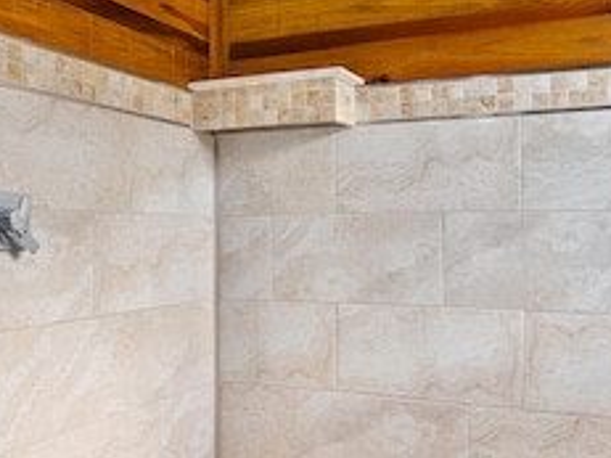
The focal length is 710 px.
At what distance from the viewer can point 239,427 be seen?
8.66 ft

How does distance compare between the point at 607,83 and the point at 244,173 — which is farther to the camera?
the point at 244,173

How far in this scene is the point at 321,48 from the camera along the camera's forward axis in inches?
99.3

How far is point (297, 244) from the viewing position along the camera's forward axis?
8.32 feet

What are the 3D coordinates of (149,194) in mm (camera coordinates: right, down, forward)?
(-512, -115, 2359)

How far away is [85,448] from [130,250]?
0.61 metres

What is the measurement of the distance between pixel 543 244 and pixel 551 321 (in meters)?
0.24

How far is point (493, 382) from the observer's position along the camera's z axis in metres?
2.24

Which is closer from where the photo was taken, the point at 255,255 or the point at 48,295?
the point at 48,295

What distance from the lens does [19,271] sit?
75.1 inches

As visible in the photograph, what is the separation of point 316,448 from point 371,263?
69 centimetres

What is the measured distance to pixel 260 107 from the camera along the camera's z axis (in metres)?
2.46

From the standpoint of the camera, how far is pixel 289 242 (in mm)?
2549

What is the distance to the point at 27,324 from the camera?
6.34ft

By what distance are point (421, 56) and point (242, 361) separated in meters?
1.27

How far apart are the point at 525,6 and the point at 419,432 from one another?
1420 millimetres

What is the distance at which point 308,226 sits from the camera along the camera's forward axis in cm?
252

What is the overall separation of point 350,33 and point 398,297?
94 cm

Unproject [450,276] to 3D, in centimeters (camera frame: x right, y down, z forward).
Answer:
(48, 15, 229)

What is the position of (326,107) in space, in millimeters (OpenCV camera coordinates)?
(73, -399, 2309)

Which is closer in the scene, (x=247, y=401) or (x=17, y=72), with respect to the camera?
(x=17, y=72)
